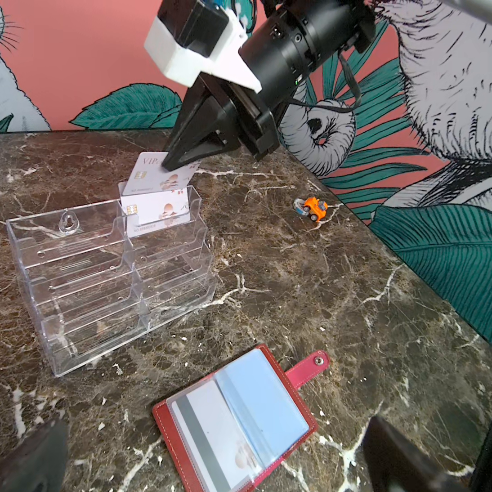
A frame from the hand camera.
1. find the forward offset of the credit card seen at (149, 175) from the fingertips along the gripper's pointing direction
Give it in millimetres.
247 mm forward.
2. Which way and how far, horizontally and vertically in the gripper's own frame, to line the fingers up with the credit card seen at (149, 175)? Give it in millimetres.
65 mm left, 23 mm up.
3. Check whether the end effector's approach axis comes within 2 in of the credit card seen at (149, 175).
no
